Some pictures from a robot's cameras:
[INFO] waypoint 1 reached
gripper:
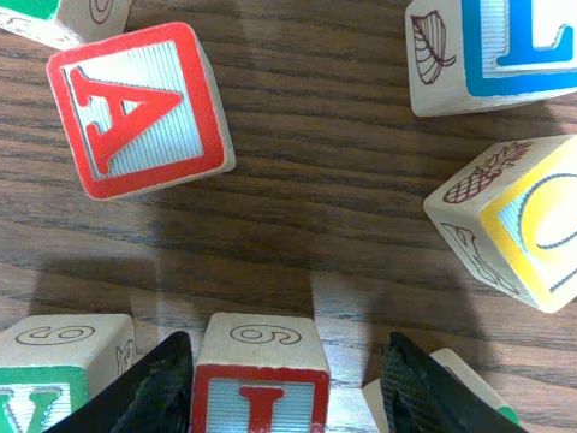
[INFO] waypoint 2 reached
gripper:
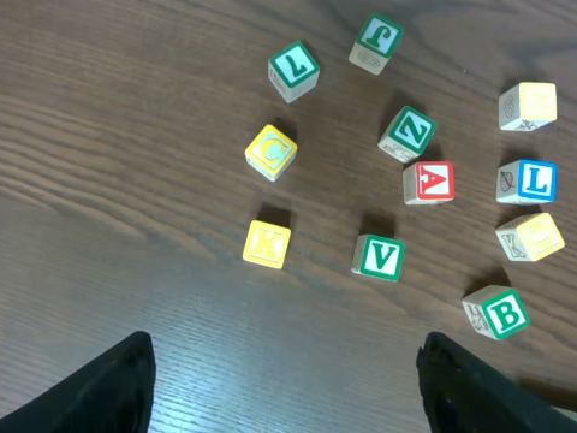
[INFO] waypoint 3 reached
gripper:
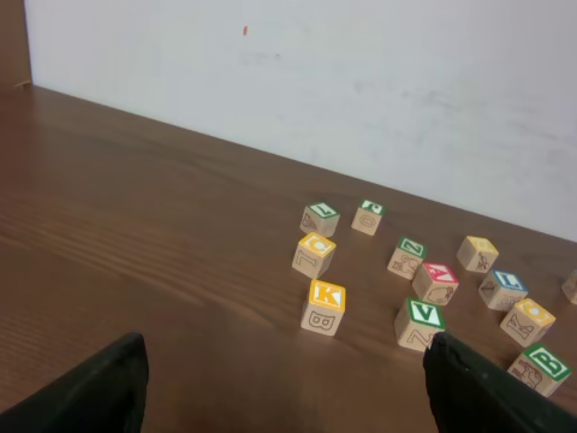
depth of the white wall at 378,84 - 55.1 centimeters
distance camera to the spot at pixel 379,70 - 54.2 centimeters
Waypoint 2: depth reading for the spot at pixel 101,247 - 31.1 centimeters
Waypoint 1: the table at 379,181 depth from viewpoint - 11.0 centimeters
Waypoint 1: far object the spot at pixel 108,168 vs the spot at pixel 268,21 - The spot at pixel 268,21
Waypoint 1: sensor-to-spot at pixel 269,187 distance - 10.8 centimeters
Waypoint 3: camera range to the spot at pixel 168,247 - 37.7 centimeters
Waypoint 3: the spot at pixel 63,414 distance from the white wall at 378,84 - 56.0 centimeters
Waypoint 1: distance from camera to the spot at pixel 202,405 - 8.2 centimeters
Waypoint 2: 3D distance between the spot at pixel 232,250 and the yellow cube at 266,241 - 4.1 centimeters
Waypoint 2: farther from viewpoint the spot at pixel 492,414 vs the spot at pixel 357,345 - The spot at pixel 357,345
